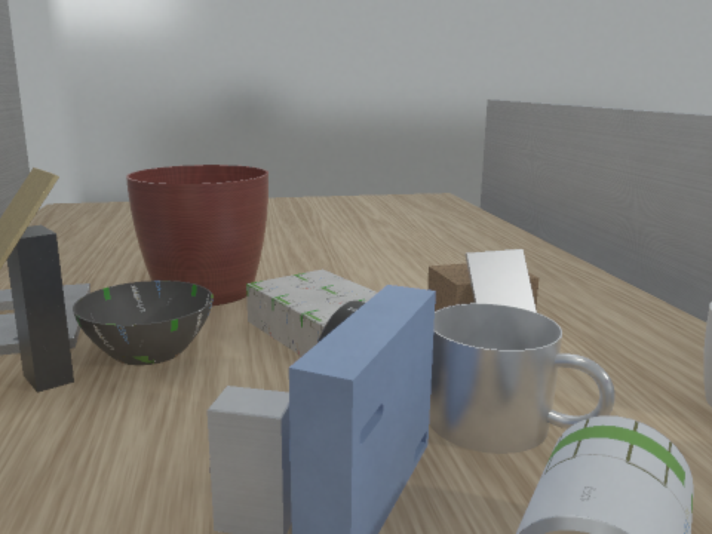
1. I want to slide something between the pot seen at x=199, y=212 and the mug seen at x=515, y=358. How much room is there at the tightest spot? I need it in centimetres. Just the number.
30
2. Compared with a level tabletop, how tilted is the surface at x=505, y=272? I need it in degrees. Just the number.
59
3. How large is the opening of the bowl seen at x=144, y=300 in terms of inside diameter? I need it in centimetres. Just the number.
13
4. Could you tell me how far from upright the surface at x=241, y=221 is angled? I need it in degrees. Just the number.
6
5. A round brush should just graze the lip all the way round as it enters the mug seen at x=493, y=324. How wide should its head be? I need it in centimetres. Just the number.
9
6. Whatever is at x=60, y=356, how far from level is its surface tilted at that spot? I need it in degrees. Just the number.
90
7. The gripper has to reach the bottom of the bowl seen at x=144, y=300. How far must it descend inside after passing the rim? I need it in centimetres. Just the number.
5
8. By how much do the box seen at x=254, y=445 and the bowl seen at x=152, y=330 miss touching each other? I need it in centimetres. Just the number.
20
